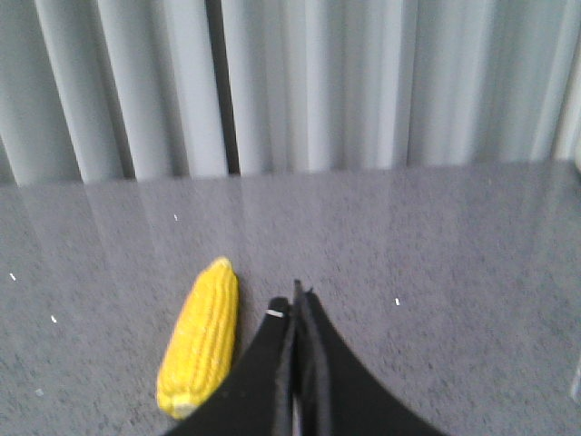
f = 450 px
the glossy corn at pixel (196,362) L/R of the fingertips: left
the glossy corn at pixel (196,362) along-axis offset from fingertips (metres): 0.17
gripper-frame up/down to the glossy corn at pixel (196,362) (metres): down: 0.15
